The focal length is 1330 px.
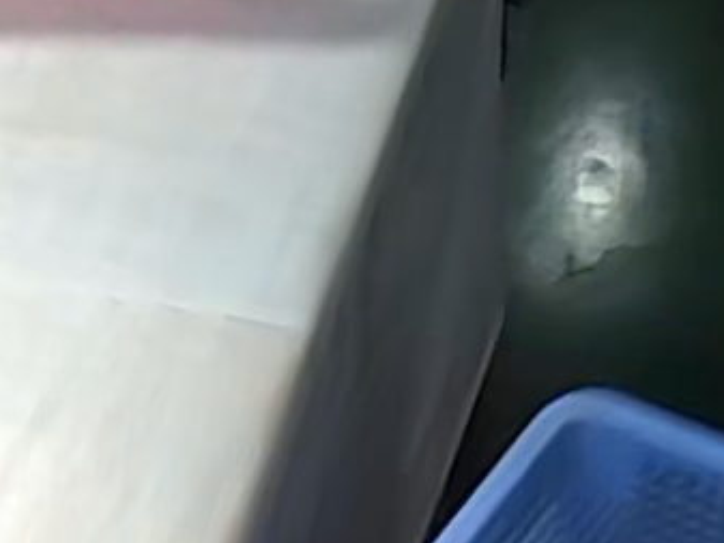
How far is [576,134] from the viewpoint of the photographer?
80.77 inches

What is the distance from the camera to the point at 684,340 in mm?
1559

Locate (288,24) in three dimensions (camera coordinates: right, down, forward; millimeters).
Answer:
(-41, -137, 743)

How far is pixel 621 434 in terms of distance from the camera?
462mm

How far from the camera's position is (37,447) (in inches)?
19.82

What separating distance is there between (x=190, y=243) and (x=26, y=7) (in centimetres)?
24.5

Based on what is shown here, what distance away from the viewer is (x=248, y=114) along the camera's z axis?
0.664 meters

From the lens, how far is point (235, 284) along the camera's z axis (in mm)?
577

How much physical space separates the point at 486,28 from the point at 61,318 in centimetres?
64.8

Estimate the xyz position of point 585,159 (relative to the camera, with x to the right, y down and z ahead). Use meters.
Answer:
(0.340, -0.169, 2.030)

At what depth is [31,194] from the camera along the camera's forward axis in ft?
2.089

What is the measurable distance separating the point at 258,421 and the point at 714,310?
3.740 feet

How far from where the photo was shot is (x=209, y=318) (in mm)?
552

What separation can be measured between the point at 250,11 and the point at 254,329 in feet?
0.881

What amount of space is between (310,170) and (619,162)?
1474mm

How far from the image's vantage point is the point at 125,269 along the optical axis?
1.890 ft

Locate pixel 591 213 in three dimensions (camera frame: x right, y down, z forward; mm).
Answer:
(327, -82, 1893)

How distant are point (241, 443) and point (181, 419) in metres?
0.026
